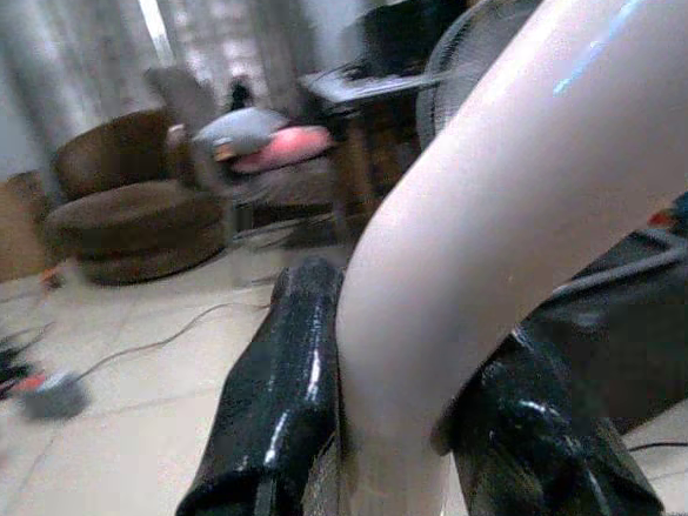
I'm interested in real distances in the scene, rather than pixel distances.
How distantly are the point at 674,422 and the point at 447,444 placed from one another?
1.037m

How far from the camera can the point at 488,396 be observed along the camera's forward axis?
6.1cm

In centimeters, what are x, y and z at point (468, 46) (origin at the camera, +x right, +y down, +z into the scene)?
(19.9, -33.7, 73.7)

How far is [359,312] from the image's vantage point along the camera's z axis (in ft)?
0.211

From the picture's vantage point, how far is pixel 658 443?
2.784 feet

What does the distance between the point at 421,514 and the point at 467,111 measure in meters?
0.069

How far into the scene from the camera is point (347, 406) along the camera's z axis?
0.069m

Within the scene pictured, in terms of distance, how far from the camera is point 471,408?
0.065 m

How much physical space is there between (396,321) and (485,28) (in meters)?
0.801

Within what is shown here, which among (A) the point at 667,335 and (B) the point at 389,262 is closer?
(B) the point at 389,262

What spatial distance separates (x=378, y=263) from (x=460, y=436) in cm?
2.9

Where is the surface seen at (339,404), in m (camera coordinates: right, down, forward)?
(-0.001, 0.021, 0.070)

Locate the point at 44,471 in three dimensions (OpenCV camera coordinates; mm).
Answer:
(-664, 474, 1064)

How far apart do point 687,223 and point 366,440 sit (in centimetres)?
122.4

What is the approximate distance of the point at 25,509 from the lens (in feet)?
3.211

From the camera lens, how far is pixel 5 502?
3.310 feet

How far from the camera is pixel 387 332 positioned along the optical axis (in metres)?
0.062

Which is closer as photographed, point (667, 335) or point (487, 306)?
point (487, 306)

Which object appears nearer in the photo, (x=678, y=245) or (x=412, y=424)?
(x=412, y=424)

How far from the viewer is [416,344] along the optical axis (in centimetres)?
6.1
